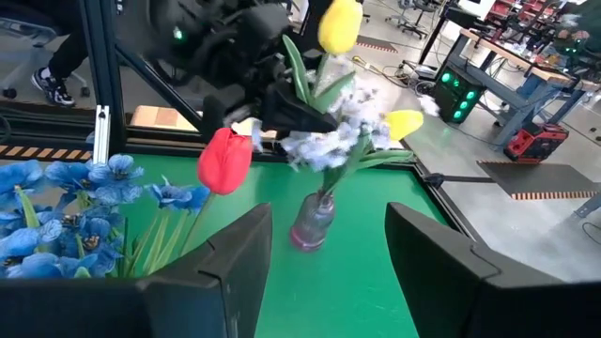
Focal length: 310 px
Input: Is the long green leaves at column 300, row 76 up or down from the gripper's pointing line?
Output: Up
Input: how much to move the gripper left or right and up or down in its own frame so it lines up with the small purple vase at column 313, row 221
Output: 0.012 m to the right, then 0.206 m down
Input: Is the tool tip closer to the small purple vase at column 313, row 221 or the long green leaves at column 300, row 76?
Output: The long green leaves
